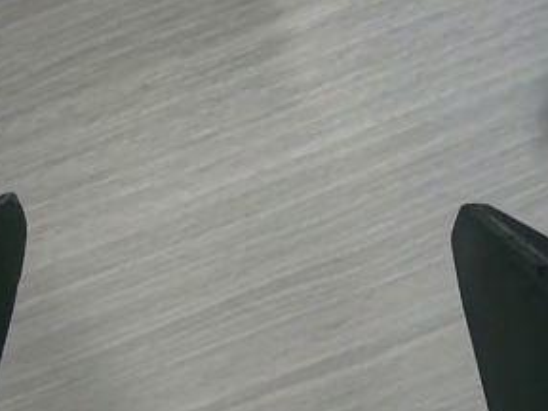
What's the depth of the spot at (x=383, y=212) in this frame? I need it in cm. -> 30.1 cm.
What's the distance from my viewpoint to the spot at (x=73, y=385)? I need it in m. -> Depth: 0.318 m.
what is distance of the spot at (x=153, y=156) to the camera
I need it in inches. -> Somewhere near 10.9 in.
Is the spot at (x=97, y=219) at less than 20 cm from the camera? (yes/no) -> No.
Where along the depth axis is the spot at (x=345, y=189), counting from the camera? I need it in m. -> The spot at (x=345, y=189) sits about 0.294 m away.
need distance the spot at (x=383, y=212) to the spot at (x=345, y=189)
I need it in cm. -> Approximately 1.9 cm.
